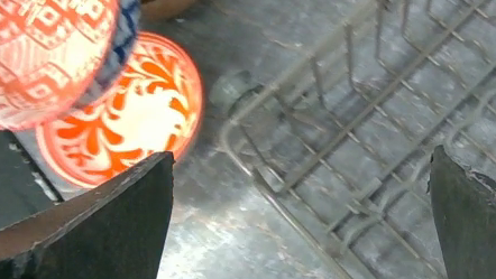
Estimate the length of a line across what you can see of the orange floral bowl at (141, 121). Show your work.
True size ≈ 11.0 cm
Edges: (67, 180), (195, 64)
Apparent size = sqrt((195 - 67)^2 + (180 - 64)^2) = 173 px
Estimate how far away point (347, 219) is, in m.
0.338
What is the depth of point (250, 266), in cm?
33.4
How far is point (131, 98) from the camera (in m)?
0.369
